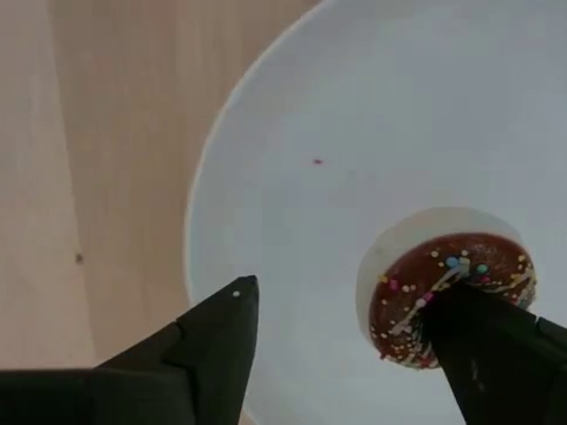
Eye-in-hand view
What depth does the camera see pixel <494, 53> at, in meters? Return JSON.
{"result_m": 0.117}
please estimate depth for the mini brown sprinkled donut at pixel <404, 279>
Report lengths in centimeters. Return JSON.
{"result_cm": 8.8}
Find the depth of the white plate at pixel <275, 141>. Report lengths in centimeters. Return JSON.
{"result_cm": 13.4}
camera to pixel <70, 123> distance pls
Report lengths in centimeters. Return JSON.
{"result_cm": 14.8}
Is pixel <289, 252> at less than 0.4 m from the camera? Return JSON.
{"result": true}
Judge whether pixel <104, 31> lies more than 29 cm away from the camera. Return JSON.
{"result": false}
